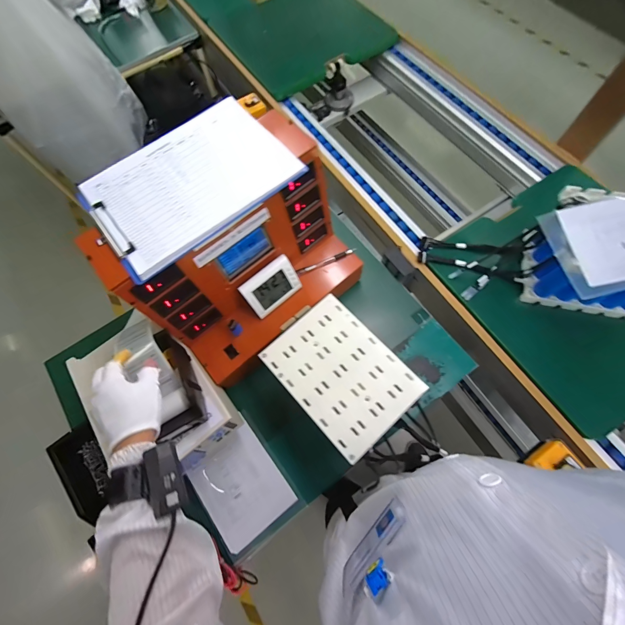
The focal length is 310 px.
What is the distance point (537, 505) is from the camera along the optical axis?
256mm

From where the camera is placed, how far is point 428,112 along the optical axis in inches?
40.36

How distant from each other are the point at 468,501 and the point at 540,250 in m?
0.625

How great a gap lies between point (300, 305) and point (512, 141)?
31.00 inches

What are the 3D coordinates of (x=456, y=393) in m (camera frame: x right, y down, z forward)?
(0.454, 0.255, 0.990)

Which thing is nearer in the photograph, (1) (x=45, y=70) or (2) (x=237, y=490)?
(2) (x=237, y=490)

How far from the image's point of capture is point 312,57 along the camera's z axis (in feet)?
3.874

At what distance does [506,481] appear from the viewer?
0.969 ft

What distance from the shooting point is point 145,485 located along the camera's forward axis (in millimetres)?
344

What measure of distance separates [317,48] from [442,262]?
100.7cm

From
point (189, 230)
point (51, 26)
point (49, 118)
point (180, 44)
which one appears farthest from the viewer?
point (180, 44)

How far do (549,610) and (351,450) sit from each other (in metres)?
0.327

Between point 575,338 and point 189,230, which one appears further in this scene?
point 575,338

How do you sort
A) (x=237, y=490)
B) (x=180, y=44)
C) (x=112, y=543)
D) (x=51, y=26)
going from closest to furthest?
(x=112, y=543)
(x=237, y=490)
(x=51, y=26)
(x=180, y=44)

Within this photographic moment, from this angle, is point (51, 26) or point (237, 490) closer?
point (237, 490)

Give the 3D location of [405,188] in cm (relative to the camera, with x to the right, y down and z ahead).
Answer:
(40.6, -54.3, 137.5)

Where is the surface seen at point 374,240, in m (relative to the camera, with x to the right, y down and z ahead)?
(0.169, -0.197, 0.861)

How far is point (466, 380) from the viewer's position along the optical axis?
40.61 inches

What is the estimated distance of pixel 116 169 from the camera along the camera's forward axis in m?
0.522

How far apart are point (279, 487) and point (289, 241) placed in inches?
19.56

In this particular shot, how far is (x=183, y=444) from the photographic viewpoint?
1.736 feet

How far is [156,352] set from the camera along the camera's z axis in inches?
21.79

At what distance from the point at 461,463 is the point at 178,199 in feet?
1.758
